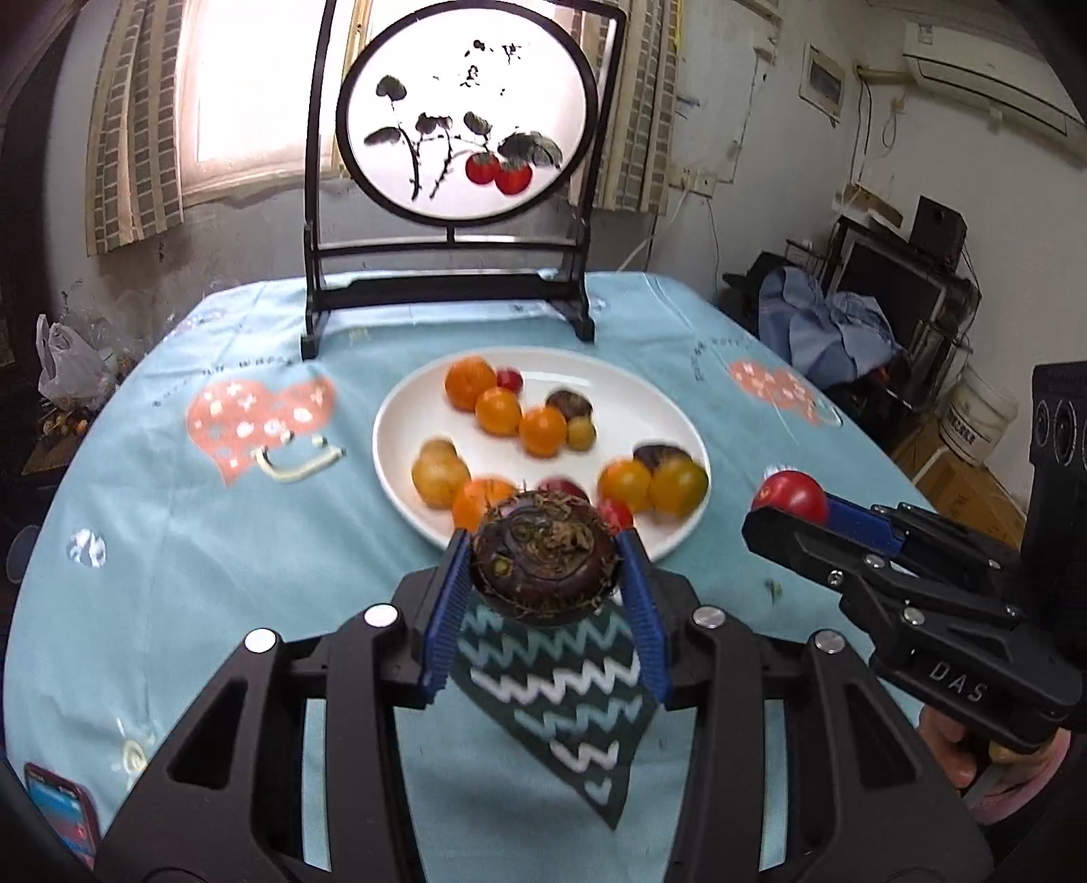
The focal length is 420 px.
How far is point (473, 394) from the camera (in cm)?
34.5
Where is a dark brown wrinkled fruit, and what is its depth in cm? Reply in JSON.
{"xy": [545, 559], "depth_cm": 10.6}
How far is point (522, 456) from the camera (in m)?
0.330
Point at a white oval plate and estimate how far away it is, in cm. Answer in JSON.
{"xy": [632, 412], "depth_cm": 38.4}
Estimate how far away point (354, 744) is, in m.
0.044
